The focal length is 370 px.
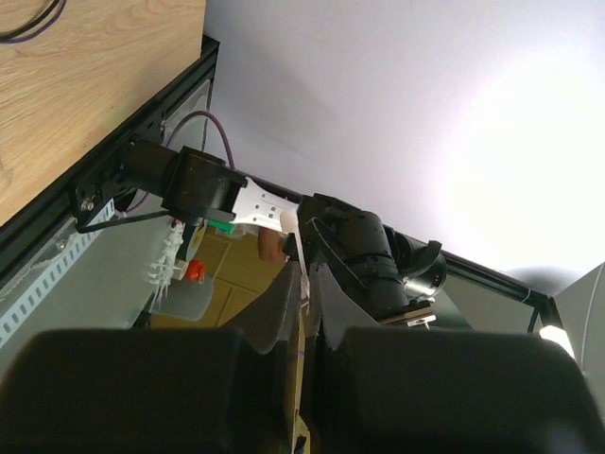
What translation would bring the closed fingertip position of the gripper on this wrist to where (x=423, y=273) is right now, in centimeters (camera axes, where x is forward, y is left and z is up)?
(21.3, -12.4, -2.7)

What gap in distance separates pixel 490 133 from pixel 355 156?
0.256 m

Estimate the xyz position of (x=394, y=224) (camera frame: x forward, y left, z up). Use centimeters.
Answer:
(88.6, -22.0, 0.9)

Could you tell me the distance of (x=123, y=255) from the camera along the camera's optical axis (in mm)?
607

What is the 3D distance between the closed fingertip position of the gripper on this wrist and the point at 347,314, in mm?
63

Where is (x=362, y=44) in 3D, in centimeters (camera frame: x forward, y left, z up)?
(62.1, -10.1, 31.0)

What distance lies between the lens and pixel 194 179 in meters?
0.440

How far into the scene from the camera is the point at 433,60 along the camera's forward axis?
61.2cm

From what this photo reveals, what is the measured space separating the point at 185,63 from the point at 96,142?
0.227 meters

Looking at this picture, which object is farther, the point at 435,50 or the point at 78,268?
the point at 435,50

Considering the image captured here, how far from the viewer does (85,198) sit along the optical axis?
410 millimetres

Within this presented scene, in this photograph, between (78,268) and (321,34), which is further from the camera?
(321,34)

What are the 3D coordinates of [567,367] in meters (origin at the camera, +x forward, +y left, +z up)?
(0.032, -0.023, -0.012)

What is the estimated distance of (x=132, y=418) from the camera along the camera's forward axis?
3.0 cm

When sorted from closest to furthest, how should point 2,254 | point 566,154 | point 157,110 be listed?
point 2,254
point 157,110
point 566,154

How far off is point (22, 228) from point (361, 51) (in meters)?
0.552

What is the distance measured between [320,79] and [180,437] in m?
0.712

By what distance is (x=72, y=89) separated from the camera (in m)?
0.341

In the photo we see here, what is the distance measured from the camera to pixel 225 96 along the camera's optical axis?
29.39 inches

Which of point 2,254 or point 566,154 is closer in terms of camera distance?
point 2,254

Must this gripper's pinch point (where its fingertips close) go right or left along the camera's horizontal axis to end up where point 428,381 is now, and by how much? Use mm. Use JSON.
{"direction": "right", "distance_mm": 17}

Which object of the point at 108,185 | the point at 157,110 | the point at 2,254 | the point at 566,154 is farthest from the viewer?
the point at 566,154

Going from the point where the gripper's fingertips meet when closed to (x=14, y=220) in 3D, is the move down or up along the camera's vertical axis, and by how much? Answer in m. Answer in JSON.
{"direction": "up", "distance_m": 0.025}

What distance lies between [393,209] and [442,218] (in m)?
0.112

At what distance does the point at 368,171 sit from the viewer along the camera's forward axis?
79.8 cm

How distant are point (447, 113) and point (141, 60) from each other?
511 mm

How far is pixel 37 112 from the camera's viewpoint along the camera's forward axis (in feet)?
1.012
